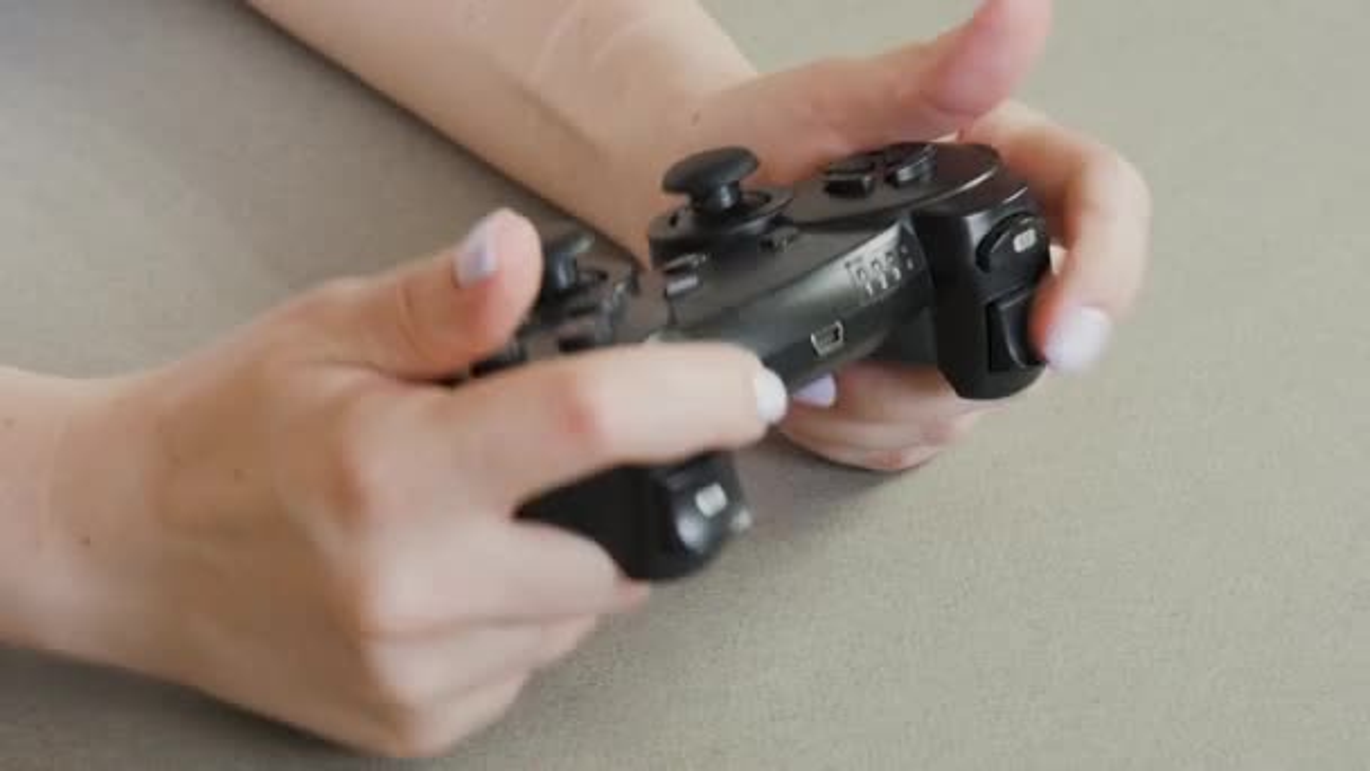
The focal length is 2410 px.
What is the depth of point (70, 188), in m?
0.679
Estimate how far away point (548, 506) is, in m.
0.444
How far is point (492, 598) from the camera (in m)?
0.448
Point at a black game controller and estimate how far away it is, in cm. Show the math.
Pixel: (792, 312)
Edge pixels: (521, 515), (1026, 190)
Apparent span = sqrt((1026 - 521)**2 + (515 - 190)**2) = 601 px
Physical span ~ 12.5 cm
Distance = focal length * physical span / apparent span = 2410 * 12.5 / 601 = 50.1 cm
